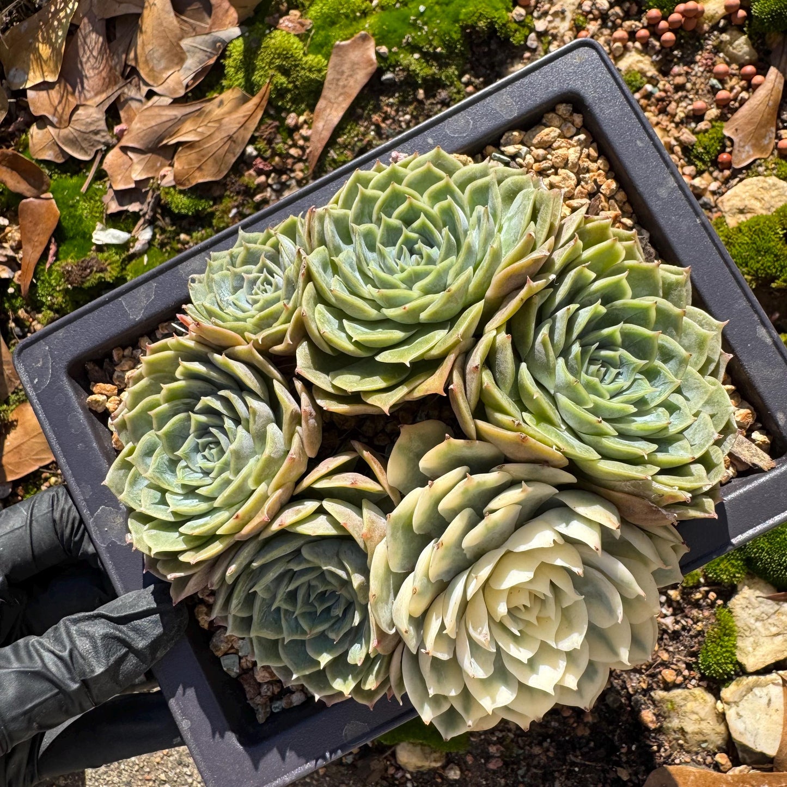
### how far away is the spot at (x=319, y=128) from the fallen oak leaf at (x=341, y=87)
Roughly is fine.
2 cm

### How far are the green echeveria rosette at (x=509, y=584) and the spot at (x=72, y=420) from each other? Roughly is fine.
18 cm

### In this picture, how far from the camera is the small rock at (x=691, y=719)? Roughly is fine.
46 cm

